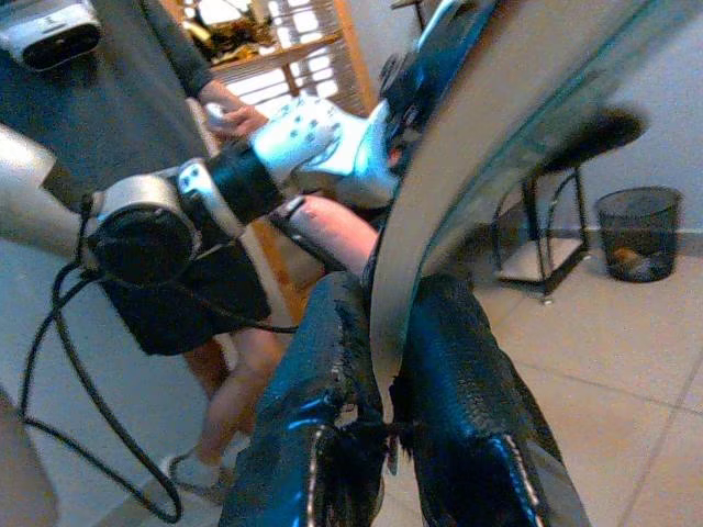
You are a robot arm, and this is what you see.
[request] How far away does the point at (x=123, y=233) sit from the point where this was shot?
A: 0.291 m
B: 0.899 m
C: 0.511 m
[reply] A
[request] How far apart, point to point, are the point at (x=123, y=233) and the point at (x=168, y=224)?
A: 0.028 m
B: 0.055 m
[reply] A
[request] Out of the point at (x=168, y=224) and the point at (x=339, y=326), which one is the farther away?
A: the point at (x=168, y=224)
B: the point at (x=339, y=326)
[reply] A
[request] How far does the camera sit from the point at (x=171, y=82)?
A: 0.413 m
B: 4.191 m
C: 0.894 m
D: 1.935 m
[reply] C
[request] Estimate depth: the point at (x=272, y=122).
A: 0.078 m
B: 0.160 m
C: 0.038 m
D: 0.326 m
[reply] D
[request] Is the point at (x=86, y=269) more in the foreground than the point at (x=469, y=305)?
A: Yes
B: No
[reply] B
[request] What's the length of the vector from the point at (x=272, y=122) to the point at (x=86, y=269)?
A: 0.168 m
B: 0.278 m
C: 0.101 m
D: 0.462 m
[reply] A
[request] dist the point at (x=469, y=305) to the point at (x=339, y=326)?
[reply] 0.022 m.
